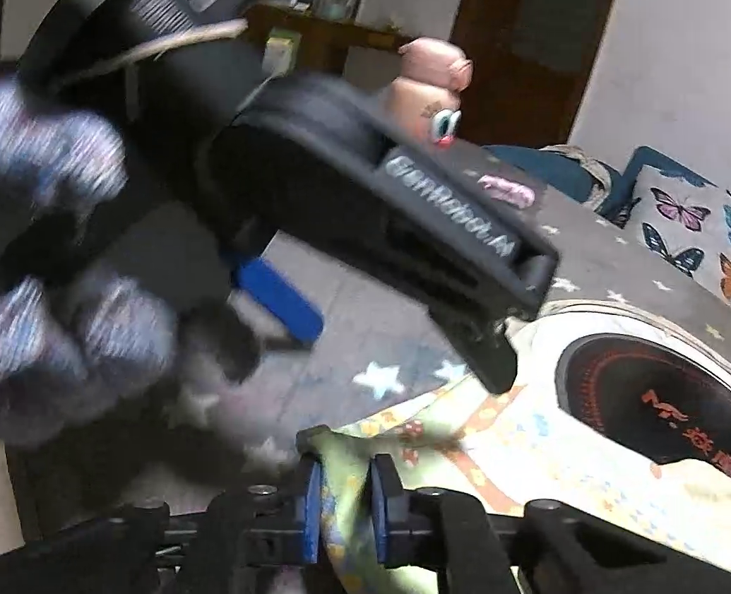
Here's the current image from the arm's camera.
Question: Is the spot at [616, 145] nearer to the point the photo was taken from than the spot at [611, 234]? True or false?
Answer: False.

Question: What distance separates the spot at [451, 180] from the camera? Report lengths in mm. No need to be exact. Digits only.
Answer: 116

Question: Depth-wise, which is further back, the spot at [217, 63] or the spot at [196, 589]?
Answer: spot at [217, 63]

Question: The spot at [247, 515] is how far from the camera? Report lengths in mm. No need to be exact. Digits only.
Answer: 87

